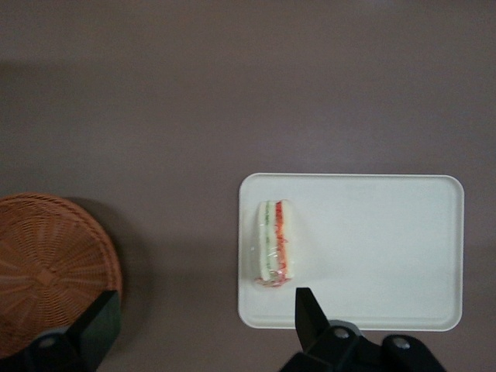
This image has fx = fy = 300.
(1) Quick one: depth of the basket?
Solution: The camera sees the basket at a depth of 520 millimetres.
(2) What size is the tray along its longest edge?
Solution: The longest visible dimension of the tray is 385 millimetres.
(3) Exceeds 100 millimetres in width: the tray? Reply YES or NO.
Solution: YES
